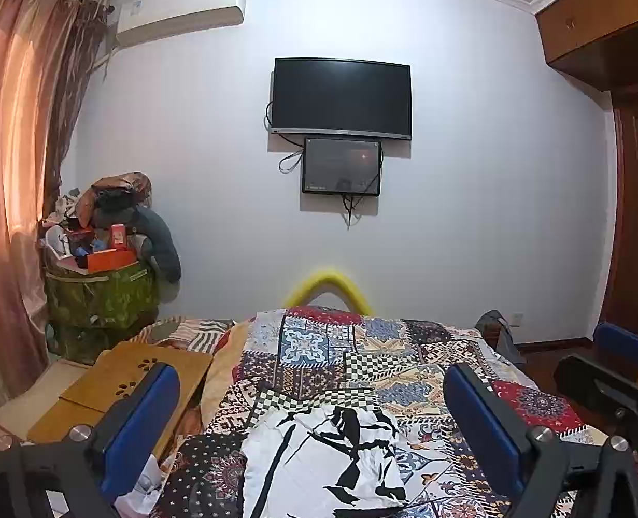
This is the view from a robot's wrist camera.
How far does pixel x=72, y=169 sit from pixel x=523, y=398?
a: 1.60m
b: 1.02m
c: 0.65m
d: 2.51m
d
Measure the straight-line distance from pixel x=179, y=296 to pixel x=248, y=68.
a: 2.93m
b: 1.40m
b
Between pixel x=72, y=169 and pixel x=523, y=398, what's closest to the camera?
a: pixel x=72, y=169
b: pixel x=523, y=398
b
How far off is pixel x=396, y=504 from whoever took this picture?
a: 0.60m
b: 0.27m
b
